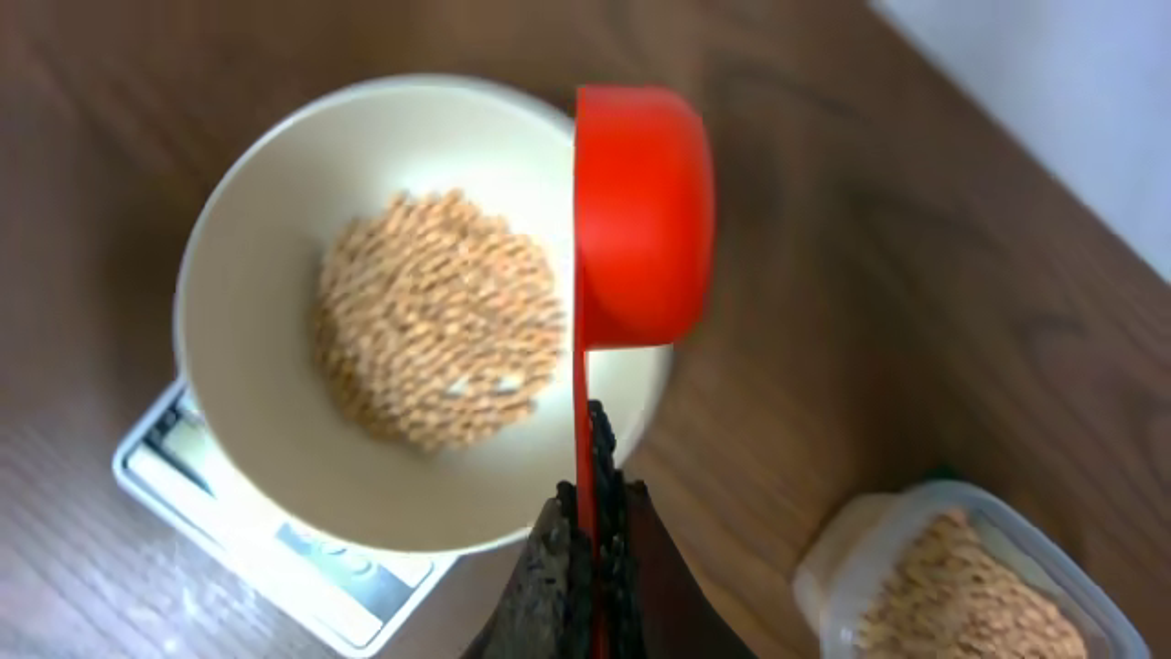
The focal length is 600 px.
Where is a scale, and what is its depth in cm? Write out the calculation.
Location: (352, 592)
Opposite edges: (141, 418), (410, 614)
Apparent size = sqrt((410 - 141)^2 + (614 - 418)^2) = 333 px
Physical size: about 15.3 cm
Distance = focal length * physical size / apparent size = 600 * 15.3 / 333 = 27.6 cm
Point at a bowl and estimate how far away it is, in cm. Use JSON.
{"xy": [416, 134], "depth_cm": 23.3}
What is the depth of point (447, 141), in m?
0.240
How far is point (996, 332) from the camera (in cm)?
36.0
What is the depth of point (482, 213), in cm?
26.9
